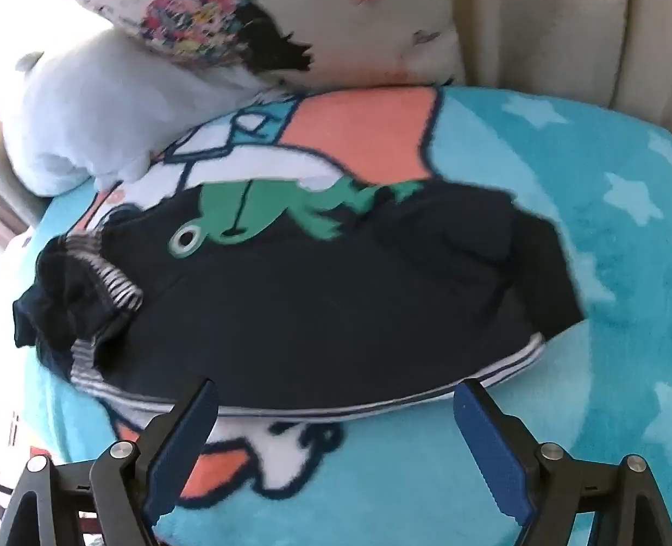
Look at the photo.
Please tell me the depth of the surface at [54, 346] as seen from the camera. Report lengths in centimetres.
That's 18.3 cm.
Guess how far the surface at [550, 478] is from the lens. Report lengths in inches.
It's about 2.1 in away.
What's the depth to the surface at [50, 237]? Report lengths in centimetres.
It's roughly 30.0 cm from the lens.
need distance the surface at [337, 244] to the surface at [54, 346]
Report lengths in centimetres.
Best guess: 22.8 cm.
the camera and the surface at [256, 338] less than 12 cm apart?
No.
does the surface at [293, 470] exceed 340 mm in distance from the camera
No.
